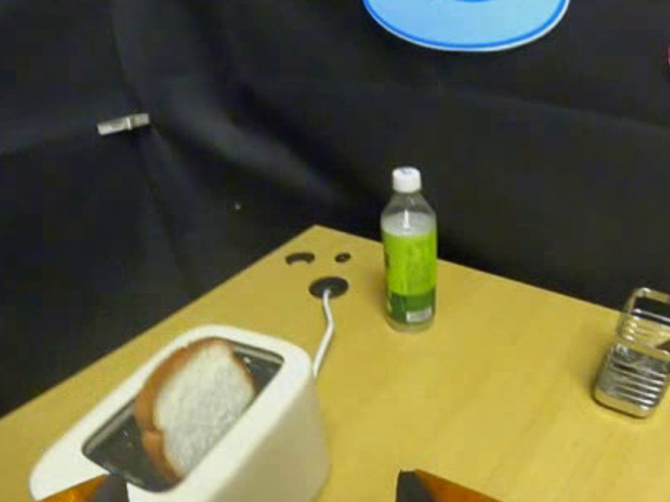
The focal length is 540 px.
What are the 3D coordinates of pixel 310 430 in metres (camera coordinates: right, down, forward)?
(-0.016, 0.154, 0.385)

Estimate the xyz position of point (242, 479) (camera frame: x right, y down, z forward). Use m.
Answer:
(-0.055, 0.164, 0.306)

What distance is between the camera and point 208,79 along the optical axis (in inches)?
37.30

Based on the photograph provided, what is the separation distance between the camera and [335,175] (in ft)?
2.952

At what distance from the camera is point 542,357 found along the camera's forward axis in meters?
0.573

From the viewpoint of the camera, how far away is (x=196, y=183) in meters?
1.079

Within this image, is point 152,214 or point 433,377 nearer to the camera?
point 433,377

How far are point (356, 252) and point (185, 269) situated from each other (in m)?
0.460

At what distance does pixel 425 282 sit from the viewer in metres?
0.624

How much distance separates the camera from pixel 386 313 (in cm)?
67.1

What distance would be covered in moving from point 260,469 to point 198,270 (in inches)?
34.21

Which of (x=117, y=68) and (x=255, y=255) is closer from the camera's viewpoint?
(x=117, y=68)

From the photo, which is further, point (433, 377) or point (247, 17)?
point (247, 17)

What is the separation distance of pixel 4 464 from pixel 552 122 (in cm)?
79.5

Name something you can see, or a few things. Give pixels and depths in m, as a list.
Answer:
- toaster (213, 468): 0.289 m
- wooden table (517, 418): 0.496 m
- metal rack (644, 353): 0.450 m
- green bottle (409, 251): 0.600 m

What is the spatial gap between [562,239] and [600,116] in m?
0.203

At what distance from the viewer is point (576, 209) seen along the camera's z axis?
2.161ft

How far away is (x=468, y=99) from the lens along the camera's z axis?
676 mm
